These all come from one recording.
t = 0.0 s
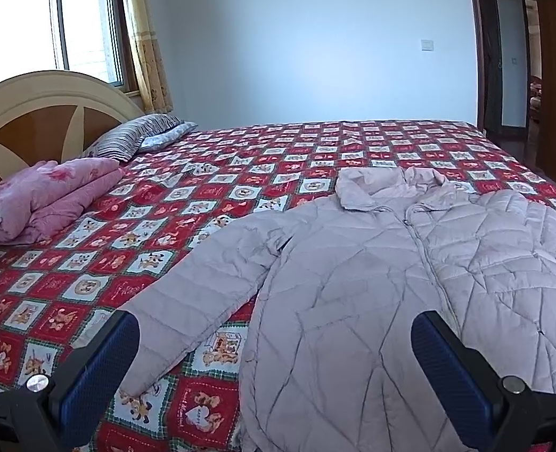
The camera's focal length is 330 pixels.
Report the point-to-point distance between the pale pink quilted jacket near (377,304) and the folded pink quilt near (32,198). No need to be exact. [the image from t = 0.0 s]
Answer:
3 ft.
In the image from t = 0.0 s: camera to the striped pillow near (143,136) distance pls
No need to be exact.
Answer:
5 ft.
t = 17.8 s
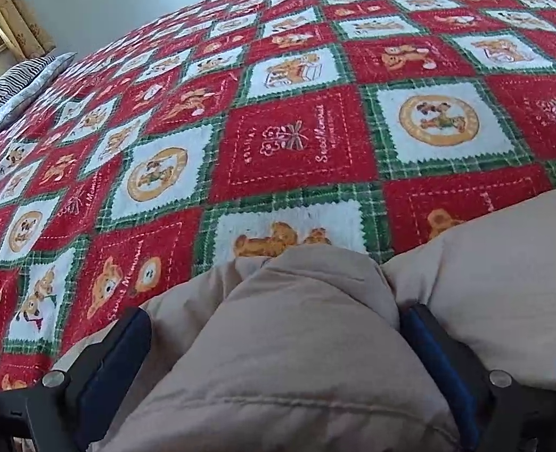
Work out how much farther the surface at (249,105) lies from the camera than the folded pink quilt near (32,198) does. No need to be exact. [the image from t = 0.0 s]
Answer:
6 ft.
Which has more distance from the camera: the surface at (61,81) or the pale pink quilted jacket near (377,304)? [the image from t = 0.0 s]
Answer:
The surface at (61,81).
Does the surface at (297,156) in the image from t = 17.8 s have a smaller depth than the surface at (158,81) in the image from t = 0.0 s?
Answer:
Yes.
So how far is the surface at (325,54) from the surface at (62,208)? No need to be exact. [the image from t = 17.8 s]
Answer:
1 ft.
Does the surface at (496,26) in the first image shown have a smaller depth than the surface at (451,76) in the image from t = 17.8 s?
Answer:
No.
